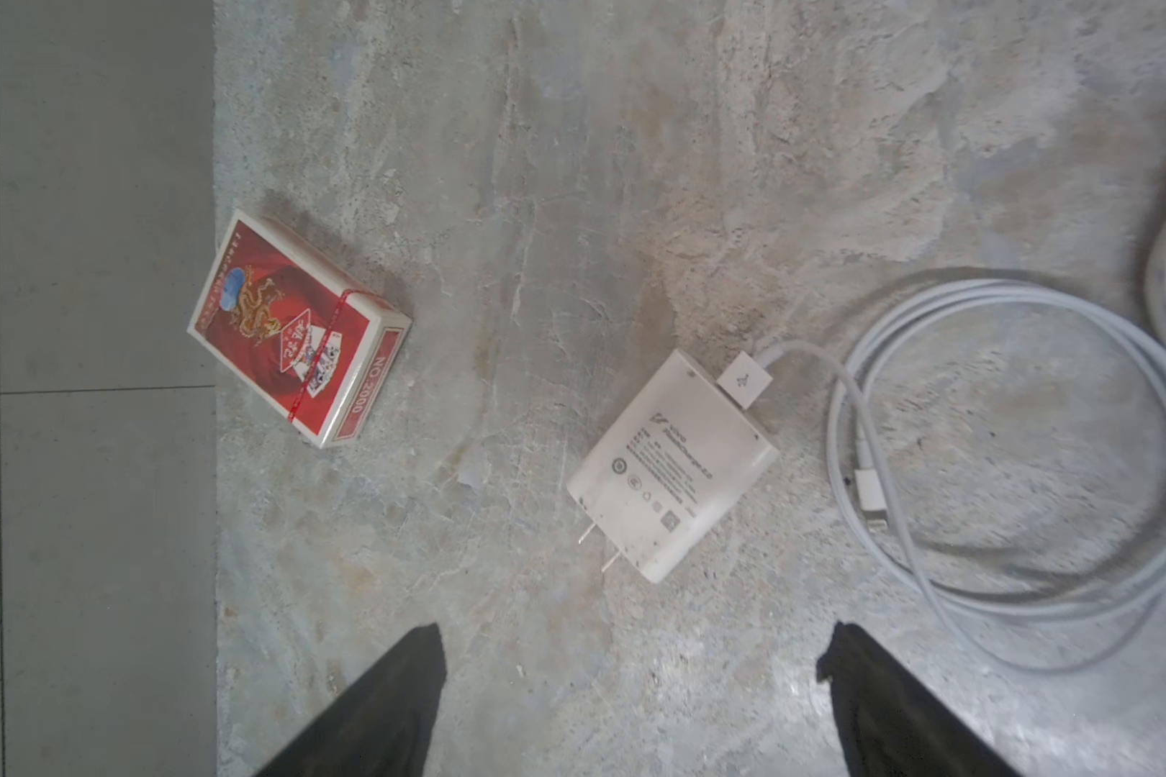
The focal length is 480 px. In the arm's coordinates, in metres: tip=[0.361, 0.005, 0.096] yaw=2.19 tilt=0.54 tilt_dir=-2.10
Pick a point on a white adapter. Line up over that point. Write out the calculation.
White adapter: pixel (674, 465)
Spot straight below the gripper: (685, 539)
Gap right in the picture ~ -0.004 m
Gap up in the picture ~ 0.022 m
Picture right, in the arm's axes = (cos(yaw), sin(yaw)) = (cos(2.19), sin(2.19)) = (-0.580, 0.814)
Picture up, in the arm's axes = (-sin(yaw), cos(yaw)) = (-0.814, -0.580)
Move = gap right * picture right + gap up * picture up = -0.004 * (-0.580, 0.814) + 0.022 * (-0.814, -0.580) = (-0.016, -0.016) m
Target = tip + move = (0.361, 0.005) + (-0.016, -0.016) = (0.345, -0.011) m
Distance to move = sqrt((-0.016)**2 + (-0.016)**2) = 0.023 m
Lined up to begin with (within 0.02 m)? 0.023 >= 0.02, so no
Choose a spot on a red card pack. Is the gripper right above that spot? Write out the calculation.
Red card pack: pixel (299, 328)
Spot straight below the gripper: (685, 539)
Gap right in the picture ~ -0.160 m
Gap up in the picture ~ 0.067 m
Picture right, in the arm's axes = (cos(yaw), sin(yaw)) = (cos(2.19), sin(2.19)) = (-0.580, 0.814)
Picture up, in the arm's axes = (-sin(yaw), cos(yaw)) = (-0.814, -0.580)
Move = gap right * picture right + gap up * picture up = -0.160 * (-0.580, 0.814) + 0.067 * (-0.814, -0.580) = (0.038, -0.169) m
Target = tip + move = (0.361, 0.005) + (0.038, -0.169) = (0.399, -0.164) m
Distance to move = sqrt(0.038**2 + (-0.169)**2) = 0.173 m
Lined up (within 0.02 m)? 0.173 >= 0.02, so no
